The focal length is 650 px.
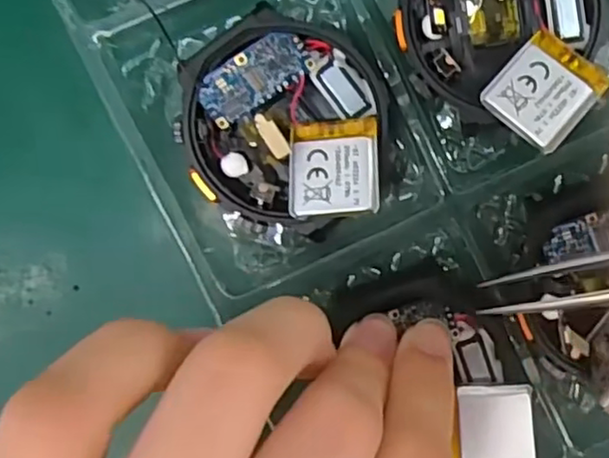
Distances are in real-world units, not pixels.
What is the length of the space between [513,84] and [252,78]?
0.201 ft

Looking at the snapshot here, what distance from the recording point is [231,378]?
11.0cm

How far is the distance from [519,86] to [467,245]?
0.148ft

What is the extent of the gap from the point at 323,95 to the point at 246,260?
1.83 inches

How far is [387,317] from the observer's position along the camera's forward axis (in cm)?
16.6

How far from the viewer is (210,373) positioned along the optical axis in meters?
0.11

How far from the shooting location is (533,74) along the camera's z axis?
0.14 m

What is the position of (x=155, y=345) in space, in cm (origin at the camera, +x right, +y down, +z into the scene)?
(-2.4, 1.9, 11.8)

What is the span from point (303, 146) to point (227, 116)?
20 millimetres

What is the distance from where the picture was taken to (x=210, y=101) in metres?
0.16

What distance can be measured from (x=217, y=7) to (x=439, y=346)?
10.1 cm

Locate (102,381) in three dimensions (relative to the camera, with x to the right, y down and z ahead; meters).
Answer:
(-0.029, 0.022, 0.109)

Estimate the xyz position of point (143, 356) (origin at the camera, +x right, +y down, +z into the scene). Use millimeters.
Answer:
(-25, 20, 115)

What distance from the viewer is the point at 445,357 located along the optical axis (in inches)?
6.11

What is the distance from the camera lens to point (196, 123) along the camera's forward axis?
0.525 ft

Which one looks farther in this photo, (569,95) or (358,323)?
(358,323)

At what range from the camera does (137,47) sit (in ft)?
0.54

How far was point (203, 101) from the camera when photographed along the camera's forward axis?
0.16 metres

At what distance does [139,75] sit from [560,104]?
101 mm
